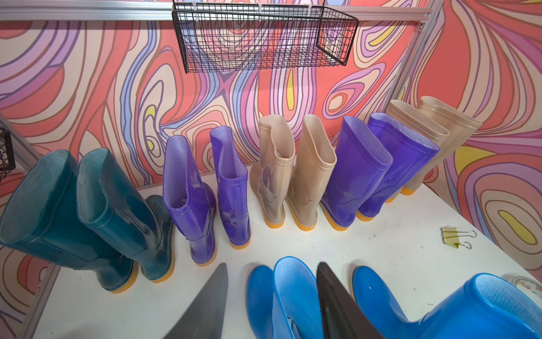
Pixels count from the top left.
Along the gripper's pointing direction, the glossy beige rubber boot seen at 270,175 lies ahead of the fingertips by 30.1 cm.
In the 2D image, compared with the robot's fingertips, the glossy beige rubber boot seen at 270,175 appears higher.
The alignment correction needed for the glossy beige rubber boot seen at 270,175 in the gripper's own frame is 0.4 cm left and 11.7 cm down.
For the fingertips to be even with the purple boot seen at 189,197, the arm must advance 17.4 cm.
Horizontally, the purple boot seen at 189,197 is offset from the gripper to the left.
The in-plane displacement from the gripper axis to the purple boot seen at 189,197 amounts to 12.5 cm left and 7.9 cm down.
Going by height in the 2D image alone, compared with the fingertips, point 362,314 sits lower.
